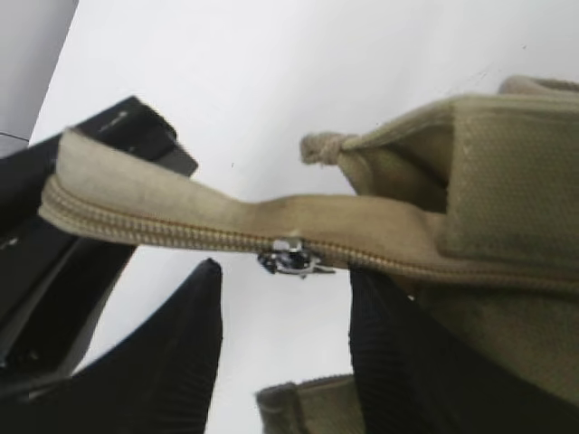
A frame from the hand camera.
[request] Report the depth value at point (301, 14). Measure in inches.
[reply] about 15.0in
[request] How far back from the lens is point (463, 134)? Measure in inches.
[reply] about 4.5in
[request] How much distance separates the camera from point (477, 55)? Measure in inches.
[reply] about 12.1in
